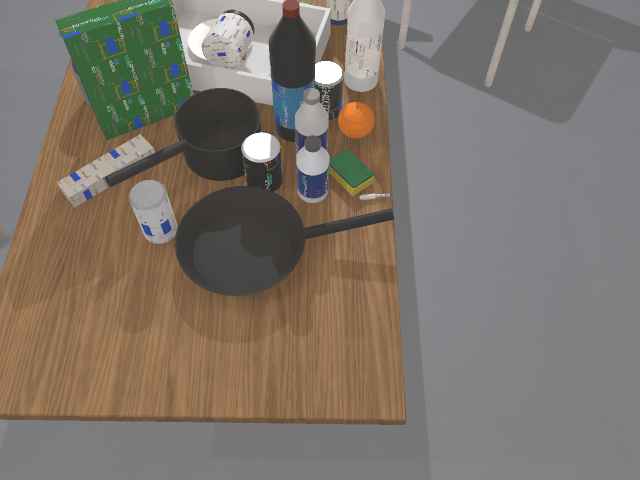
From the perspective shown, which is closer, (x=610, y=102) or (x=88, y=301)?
(x=88, y=301)

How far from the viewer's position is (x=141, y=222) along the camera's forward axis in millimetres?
1143

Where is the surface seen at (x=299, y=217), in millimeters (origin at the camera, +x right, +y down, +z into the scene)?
(-39, -42, 1181)

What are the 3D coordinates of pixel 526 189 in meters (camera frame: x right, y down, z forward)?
(0.704, -0.172, 2.138)

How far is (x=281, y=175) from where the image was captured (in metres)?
1.253

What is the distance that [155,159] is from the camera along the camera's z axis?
1177 mm

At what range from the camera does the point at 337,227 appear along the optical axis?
1161 mm

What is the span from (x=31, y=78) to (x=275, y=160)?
1.651 metres

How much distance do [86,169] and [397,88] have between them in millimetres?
1437

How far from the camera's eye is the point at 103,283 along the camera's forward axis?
45.44 inches

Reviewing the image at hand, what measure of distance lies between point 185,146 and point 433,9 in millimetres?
1785

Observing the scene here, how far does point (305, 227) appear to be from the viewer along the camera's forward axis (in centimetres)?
117.7

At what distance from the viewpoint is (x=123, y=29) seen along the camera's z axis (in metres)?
1.151

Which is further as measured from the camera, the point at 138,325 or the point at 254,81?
the point at 254,81

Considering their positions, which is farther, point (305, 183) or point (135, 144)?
point (135, 144)

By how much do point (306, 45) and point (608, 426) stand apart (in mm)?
1315

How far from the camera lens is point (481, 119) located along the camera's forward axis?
7.570ft

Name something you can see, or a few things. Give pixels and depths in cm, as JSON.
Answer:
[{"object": "bottle", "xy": [290, 67], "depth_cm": 116.3}]
